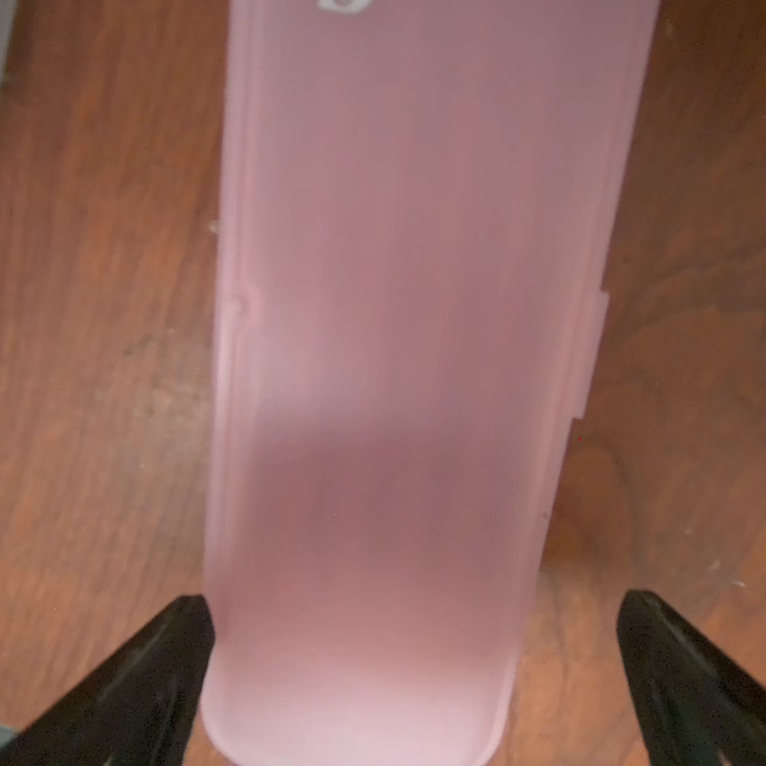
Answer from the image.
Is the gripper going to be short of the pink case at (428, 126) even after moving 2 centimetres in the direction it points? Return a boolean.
True
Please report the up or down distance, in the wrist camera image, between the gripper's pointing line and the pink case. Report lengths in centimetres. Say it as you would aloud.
Nine centimetres up
